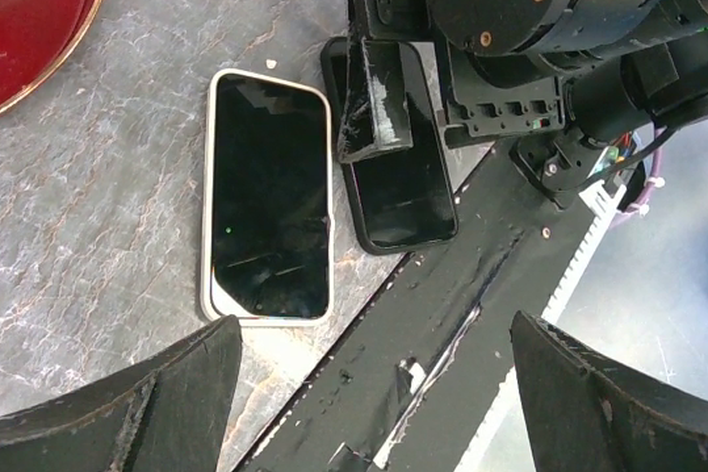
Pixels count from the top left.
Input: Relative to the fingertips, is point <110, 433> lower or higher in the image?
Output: Lower.
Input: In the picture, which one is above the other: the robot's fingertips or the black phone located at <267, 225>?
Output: The black phone located at <267, 225>.
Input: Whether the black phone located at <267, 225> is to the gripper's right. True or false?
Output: False.
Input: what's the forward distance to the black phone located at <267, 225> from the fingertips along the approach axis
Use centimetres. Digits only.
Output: 12.5
